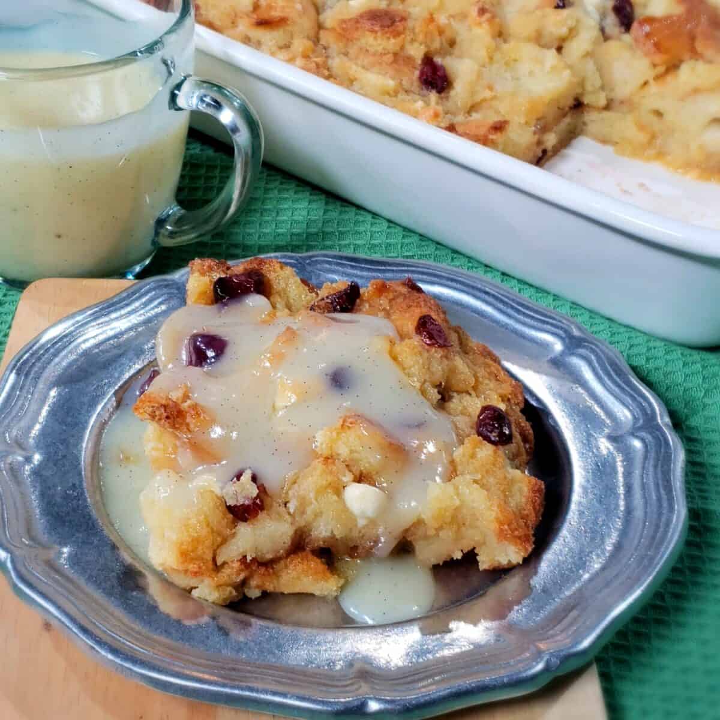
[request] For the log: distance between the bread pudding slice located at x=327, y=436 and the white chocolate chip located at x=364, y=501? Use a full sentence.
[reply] The distance separating the bread pudding slice located at x=327, y=436 and the white chocolate chip located at x=364, y=501 is roughly 19 mm.
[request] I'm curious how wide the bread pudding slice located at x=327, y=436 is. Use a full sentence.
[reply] From the image, the width of the bread pudding slice located at x=327, y=436 is estimated at 102 mm.
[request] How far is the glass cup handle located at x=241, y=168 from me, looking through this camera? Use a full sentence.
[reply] The depth of the glass cup handle located at x=241, y=168 is 477 mm.
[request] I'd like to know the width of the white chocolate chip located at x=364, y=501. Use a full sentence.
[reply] The width of the white chocolate chip located at x=364, y=501 is 11 mm.
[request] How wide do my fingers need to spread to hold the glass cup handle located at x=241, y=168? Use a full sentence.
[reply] The true width of the glass cup handle located at x=241, y=168 is 35 mm.
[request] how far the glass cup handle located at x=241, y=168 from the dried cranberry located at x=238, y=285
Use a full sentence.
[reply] Taking depth into account, the glass cup handle located at x=241, y=168 and the dried cranberry located at x=238, y=285 are 78 mm apart.
